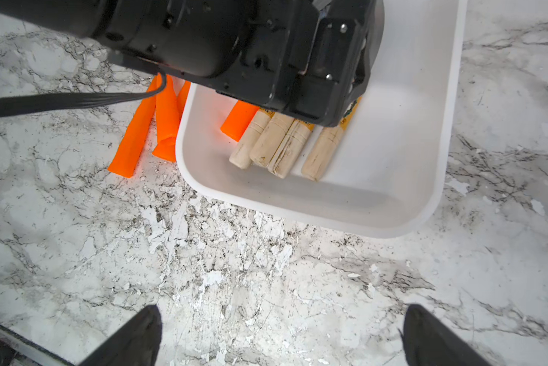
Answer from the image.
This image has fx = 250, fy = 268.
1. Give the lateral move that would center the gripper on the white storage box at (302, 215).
2.4 centimeters right
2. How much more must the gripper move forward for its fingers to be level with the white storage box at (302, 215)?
12.8 centimeters
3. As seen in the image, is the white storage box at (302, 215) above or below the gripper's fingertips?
above
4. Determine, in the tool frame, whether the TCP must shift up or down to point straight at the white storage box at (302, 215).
down
